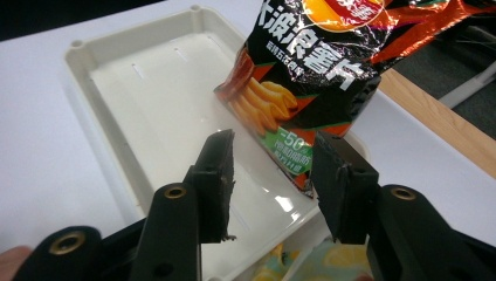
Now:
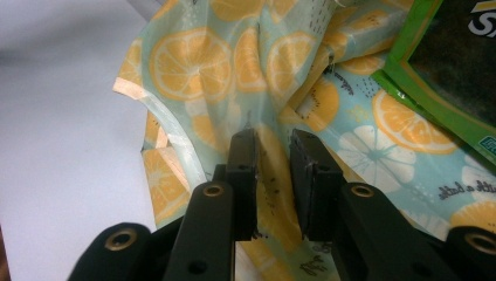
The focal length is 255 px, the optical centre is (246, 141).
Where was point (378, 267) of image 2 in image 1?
on the gripper
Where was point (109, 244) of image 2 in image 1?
on the gripper
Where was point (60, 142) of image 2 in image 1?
out of view
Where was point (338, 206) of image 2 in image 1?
on the gripper
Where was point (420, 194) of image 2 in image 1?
out of view
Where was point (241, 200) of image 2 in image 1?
on the gripper
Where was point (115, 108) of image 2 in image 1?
out of view
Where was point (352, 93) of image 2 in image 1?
out of view
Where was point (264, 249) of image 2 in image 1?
out of view
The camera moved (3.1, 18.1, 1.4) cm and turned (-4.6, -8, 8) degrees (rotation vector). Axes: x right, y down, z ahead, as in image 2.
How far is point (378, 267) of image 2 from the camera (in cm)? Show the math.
In image 1: it moves with the camera, so can't triangulate
Depth ≈ 5.0 cm
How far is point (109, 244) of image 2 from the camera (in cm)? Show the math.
In image 1: it moves with the camera, so can't triangulate
Depth ≈ 5.8 cm
